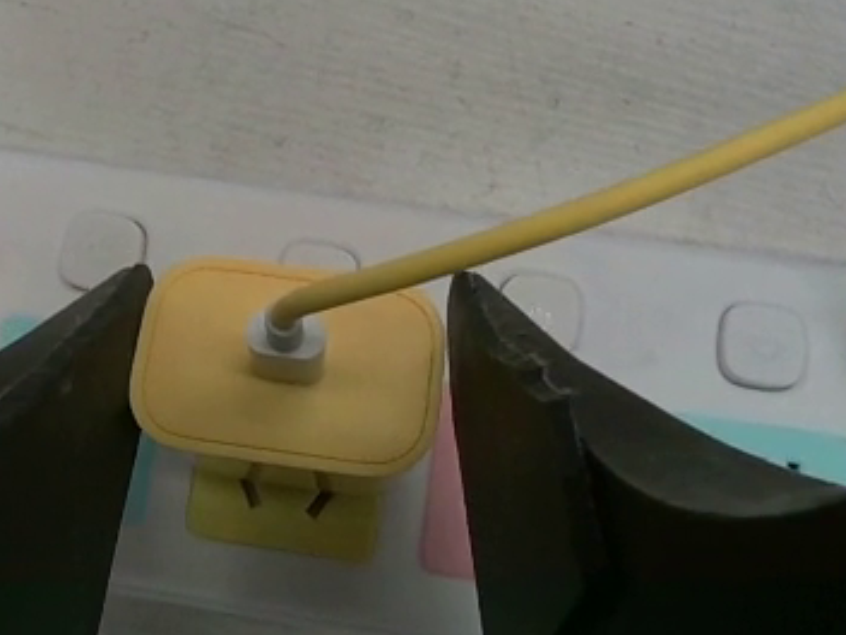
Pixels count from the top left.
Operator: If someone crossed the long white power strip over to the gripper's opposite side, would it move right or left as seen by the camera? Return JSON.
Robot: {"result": "left"}
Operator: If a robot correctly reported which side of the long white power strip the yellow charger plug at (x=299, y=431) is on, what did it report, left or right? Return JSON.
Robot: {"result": "left"}
